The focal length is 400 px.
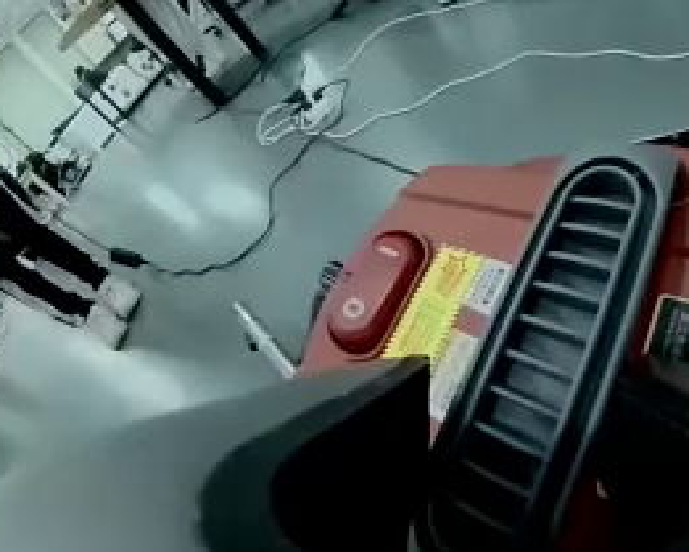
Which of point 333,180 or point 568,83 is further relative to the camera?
point 333,180

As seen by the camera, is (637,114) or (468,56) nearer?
(637,114)

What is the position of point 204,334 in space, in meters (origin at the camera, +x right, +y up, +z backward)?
(-0.352, -0.150, -1.094)

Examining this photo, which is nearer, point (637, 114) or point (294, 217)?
point (637, 114)

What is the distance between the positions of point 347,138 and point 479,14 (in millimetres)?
576

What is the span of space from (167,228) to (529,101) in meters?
1.417

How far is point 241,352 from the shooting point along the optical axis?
96.2cm

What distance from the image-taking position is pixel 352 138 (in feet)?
3.570

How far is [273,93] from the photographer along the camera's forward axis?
168.0 cm

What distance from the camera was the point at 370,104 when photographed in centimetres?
112.5

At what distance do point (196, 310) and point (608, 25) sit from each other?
130.3 cm

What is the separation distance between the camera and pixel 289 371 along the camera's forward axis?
70.8 cm

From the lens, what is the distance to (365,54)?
133.7 cm

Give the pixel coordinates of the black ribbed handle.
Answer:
(553, 336)

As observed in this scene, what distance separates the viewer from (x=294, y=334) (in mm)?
869

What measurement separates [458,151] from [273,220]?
21.89 inches

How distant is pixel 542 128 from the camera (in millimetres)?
672

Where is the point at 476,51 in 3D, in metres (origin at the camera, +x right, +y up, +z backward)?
(0.326, 0.609, -0.932)
